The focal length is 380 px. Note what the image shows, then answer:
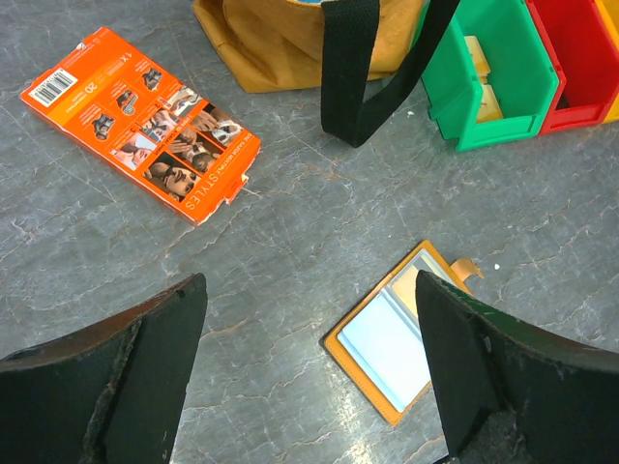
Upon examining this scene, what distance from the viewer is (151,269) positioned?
32.5 centimetres

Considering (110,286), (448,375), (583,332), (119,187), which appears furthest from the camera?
(583,332)

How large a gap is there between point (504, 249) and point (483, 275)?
5.0 centimetres

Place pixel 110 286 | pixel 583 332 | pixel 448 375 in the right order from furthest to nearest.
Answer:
pixel 583 332
pixel 110 286
pixel 448 375

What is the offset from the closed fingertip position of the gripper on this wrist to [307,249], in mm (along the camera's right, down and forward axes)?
(-6, -3, 220)

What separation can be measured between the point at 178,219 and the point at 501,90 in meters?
0.42

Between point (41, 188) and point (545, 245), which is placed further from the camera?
point (545, 245)

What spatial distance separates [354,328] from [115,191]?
0.25 m

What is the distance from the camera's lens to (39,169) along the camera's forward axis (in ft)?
1.04

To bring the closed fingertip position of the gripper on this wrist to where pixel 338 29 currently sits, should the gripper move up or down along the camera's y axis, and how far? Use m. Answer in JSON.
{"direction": "up", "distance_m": 0.137}

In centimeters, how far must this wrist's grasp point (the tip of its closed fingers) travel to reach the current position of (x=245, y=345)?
20.8

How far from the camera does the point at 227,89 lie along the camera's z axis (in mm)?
385

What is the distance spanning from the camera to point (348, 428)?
1.115 feet

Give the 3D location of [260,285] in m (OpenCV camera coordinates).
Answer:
(-0.050, 0.048, 0.348)

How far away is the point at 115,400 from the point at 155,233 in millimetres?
273

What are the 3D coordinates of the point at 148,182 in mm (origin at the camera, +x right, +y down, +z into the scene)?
(-140, -43, 317)

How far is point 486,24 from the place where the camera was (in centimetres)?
47.0

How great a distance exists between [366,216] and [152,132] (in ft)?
0.71

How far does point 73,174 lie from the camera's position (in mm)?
325

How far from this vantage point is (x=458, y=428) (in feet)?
0.34

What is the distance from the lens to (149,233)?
0.33 meters

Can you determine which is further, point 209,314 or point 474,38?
point 474,38

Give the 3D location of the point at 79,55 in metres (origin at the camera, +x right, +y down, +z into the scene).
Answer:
(-0.205, -0.154, 0.326)

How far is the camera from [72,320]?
0.982ft

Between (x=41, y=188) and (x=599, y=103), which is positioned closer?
(x=41, y=188)

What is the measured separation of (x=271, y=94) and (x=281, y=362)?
270 millimetres

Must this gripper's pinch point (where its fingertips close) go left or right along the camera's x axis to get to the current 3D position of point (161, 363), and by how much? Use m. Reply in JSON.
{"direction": "left", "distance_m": 0.040}
